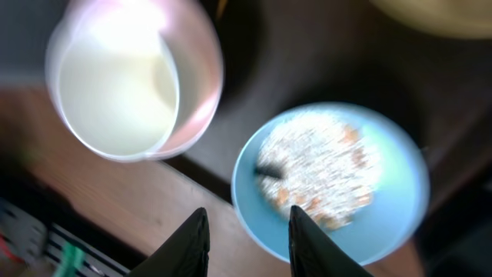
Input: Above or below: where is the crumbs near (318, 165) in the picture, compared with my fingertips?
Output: above
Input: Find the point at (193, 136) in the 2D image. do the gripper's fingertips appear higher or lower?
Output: lower
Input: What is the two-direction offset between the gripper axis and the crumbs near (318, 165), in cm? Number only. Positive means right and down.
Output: 6.2, 3.7
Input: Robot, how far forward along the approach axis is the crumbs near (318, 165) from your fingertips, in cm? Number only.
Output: 10.9
